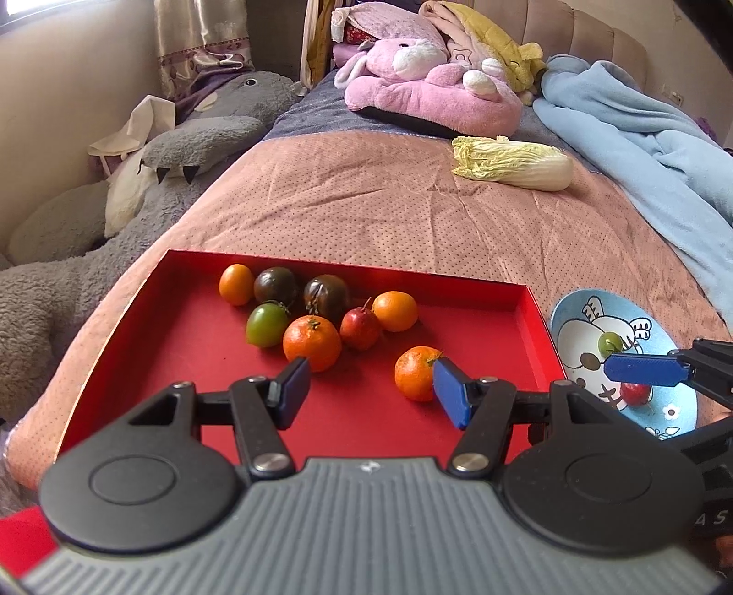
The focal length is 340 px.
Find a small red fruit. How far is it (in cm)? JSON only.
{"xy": [360, 331], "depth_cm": 24.3}
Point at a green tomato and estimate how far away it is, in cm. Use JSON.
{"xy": [268, 321], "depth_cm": 23.4}
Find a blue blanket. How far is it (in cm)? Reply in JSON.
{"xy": [601, 106], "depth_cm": 67.4}
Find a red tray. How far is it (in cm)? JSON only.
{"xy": [177, 331], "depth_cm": 24.0}
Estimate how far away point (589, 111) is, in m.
0.721
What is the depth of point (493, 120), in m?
0.540
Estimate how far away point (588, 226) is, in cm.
43.1
